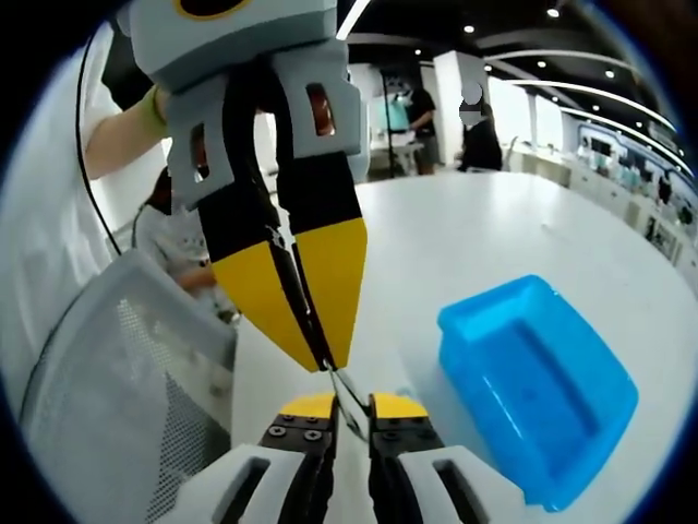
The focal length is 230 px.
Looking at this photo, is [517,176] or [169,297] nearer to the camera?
[169,297]

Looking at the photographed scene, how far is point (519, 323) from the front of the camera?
0.190m

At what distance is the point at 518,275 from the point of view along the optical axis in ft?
0.832

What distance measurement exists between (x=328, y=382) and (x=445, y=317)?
0.110m

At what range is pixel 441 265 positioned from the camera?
0.971ft

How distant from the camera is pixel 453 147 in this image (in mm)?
2971

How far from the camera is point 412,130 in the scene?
68.20 inches

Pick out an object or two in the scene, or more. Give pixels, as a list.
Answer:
- tweezers (347, 396)

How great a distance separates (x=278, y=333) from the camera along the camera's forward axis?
7.1 centimetres

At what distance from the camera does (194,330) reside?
20.3 centimetres

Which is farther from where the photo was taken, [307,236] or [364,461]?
[364,461]

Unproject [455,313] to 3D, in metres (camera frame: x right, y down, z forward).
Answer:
(0.078, 0.025, 0.159)

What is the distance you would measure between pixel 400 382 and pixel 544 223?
1.571 ft

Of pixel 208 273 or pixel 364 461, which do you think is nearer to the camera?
pixel 364 461

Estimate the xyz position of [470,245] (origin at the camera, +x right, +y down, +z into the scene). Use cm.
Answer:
(18.8, -5.5, 32.8)

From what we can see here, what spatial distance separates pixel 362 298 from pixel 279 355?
0.113 m

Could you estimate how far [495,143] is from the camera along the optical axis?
131.2 cm

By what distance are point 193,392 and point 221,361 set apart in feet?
0.174
